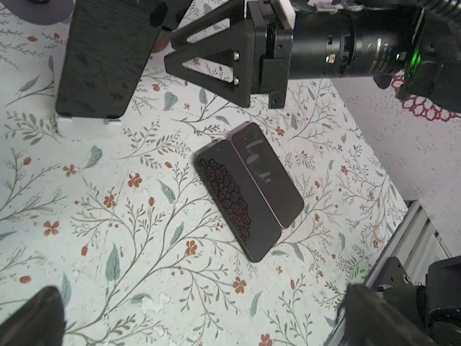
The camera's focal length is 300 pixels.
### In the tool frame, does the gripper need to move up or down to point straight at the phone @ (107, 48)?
Up.

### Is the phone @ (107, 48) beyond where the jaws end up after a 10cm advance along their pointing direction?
Yes.

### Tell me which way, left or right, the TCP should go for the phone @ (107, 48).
left

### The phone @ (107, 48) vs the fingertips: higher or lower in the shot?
Higher.

